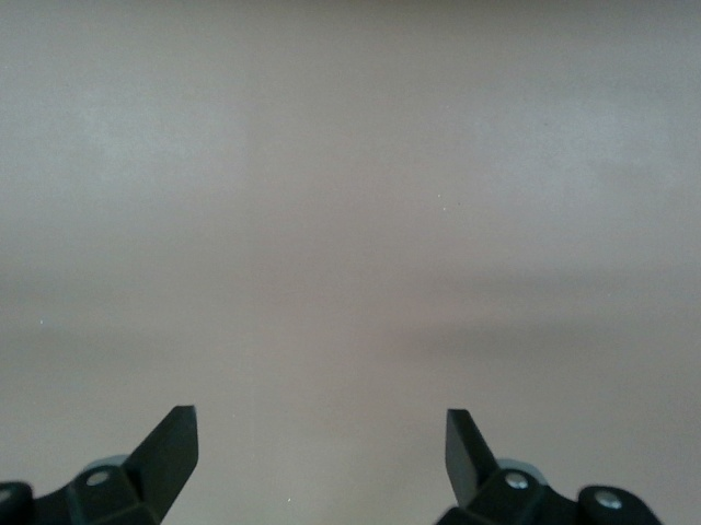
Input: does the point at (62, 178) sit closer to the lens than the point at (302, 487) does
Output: yes
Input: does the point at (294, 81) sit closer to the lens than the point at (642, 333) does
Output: yes
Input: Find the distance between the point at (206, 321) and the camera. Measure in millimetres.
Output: 570
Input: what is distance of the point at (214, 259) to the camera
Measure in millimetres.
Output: 556
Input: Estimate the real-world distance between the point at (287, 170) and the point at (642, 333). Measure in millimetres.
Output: 548
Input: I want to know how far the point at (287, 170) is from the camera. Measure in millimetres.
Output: 539
